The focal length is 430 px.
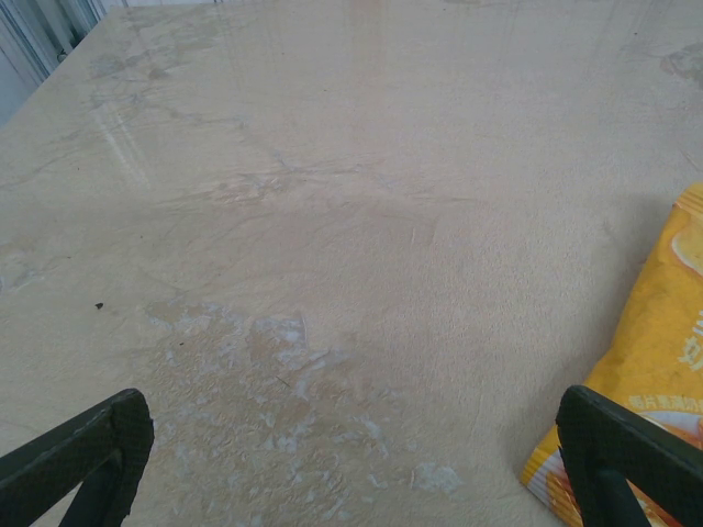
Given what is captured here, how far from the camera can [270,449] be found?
5.90 inches

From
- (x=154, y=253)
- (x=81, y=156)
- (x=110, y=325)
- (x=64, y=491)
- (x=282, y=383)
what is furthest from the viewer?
(x=81, y=156)

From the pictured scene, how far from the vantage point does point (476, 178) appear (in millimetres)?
229

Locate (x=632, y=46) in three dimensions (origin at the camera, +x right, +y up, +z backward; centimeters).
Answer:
(20.5, 15.4, -30.4)

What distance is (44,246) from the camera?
219 millimetres

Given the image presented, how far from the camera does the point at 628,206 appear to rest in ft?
0.687

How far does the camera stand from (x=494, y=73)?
0.294 m

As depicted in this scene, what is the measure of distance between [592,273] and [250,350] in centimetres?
15.0

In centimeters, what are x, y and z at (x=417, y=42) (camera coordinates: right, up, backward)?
(5.5, 16.9, -32.9)

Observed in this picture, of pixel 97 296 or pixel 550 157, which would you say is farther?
pixel 550 157

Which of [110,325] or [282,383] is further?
[110,325]

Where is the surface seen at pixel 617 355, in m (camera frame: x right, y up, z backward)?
(0.093, -0.032, -0.145)

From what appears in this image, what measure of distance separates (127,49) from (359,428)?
362 millimetres

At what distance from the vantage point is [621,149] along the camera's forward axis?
236mm

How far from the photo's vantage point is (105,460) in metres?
0.083

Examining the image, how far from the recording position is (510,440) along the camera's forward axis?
14.6 cm

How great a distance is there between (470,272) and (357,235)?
0.184ft

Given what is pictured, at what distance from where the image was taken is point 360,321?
0.590 feet

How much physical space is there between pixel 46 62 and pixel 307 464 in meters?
0.446

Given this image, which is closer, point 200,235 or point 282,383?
point 282,383

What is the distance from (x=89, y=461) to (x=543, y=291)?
6.69 inches

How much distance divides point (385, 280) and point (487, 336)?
0.049 meters

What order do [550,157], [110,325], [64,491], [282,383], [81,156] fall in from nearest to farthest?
1. [64,491]
2. [282,383]
3. [110,325]
4. [550,157]
5. [81,156]
